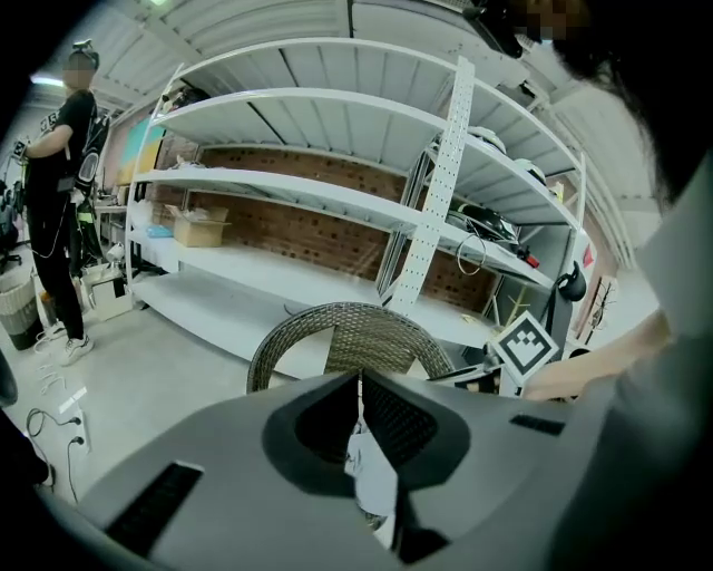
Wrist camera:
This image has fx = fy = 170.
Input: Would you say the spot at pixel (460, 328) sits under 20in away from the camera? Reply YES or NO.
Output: NO
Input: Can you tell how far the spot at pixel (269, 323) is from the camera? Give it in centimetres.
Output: 107.8cm
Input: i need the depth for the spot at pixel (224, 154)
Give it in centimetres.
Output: 103.9cm
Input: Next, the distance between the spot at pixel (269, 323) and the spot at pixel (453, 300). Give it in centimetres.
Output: 150.4cm
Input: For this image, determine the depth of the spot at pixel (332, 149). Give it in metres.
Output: 1.000m
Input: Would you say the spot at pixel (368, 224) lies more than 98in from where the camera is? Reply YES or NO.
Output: NO
